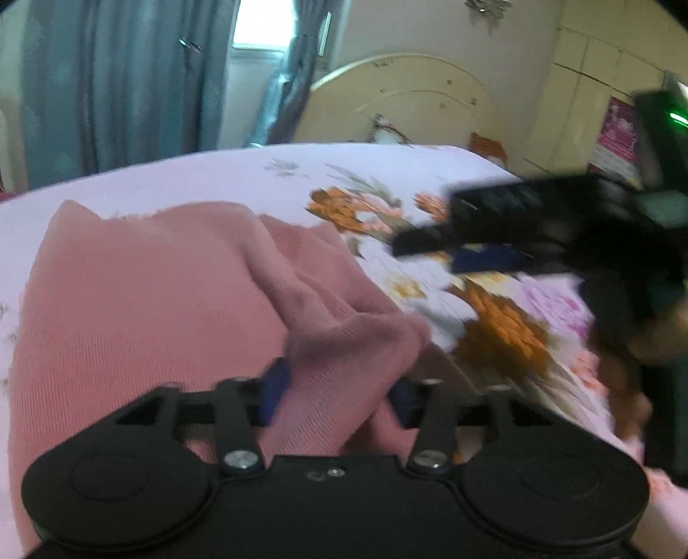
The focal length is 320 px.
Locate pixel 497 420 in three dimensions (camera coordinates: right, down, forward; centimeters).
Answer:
(4.3, 3.5, 7.3)

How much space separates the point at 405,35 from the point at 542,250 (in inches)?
68.92

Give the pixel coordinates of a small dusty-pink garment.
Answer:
[142,301]

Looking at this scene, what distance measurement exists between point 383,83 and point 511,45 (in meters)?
1.27

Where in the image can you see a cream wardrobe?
(602, 65)

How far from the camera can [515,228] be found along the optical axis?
120 mm

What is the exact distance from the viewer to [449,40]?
4.449 ft

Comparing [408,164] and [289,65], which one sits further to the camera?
[289,65]

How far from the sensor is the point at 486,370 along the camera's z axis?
22.1 cm

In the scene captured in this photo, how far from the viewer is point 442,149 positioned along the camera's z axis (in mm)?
765

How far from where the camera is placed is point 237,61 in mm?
1035

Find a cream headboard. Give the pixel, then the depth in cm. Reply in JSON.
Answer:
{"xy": [408, 99], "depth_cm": 146.9}

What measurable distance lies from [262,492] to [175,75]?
4.312 feet

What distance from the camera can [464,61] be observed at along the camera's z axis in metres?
1.49

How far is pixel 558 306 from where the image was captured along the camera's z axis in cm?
31.1

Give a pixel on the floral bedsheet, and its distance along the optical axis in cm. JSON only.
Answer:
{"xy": [241, 172], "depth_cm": 41.2}

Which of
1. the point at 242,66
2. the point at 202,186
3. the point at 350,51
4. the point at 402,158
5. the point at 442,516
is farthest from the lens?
the point at 350,51

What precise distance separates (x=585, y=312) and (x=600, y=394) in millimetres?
139

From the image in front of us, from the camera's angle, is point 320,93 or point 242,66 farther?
point 320,93

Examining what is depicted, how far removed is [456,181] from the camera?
0.57 metres

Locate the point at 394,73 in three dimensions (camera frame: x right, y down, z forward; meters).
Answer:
(0.286, -1.107, 1.339)
